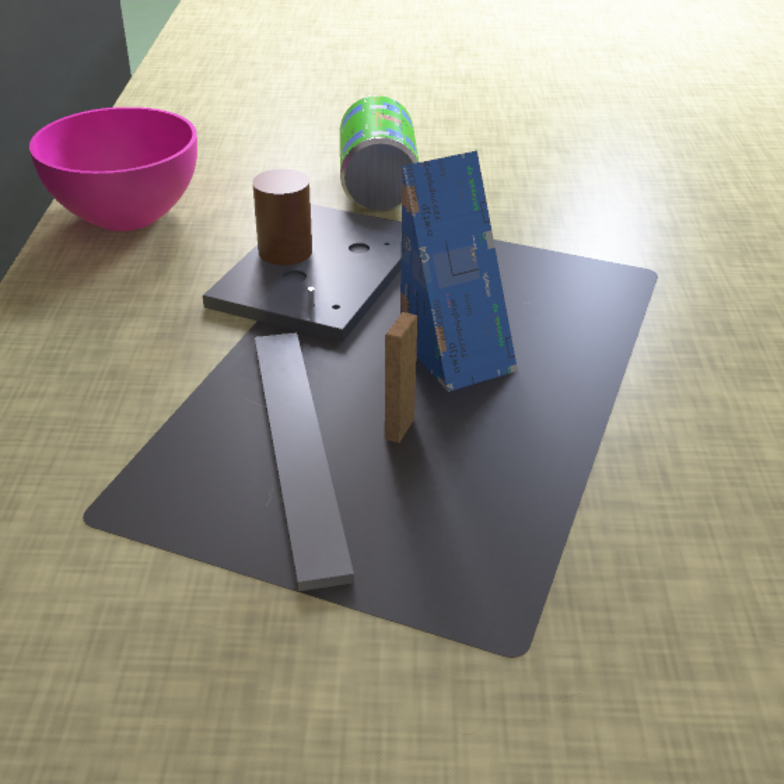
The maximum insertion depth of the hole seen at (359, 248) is 4 mm.
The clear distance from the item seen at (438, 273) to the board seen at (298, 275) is 38 mm.
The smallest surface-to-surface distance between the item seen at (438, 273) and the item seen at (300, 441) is 79 mm.
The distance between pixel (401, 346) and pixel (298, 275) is 233 mm.
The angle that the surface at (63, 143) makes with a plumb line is 11 degrees.
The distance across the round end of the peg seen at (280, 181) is 46 mm.
